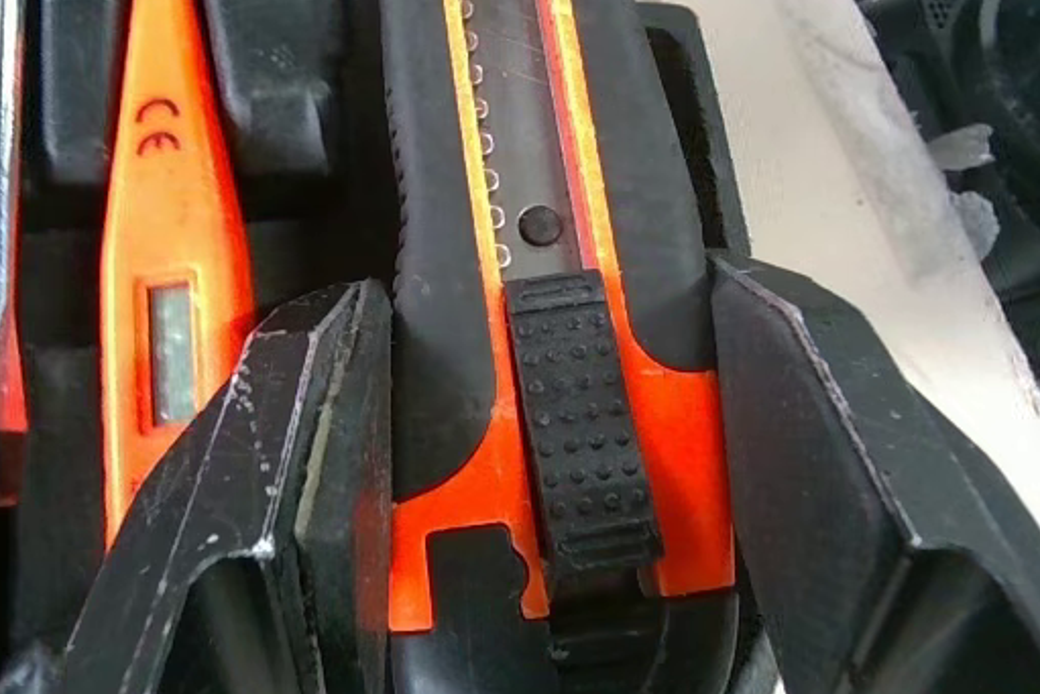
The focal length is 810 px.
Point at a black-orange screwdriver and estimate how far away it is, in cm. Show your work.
Pixel: (176, 257)
Endpoints: (110, 194), (237, 194)
Size in the image = 237 - 110 = 127 px
True size ≈ 1.5 cm
Depth = focal length · true size / size in the image = 810 · 1.5 / 127 = 9.6 cm
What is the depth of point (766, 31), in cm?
16.4
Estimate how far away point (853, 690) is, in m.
0.065
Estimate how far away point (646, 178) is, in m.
0.105
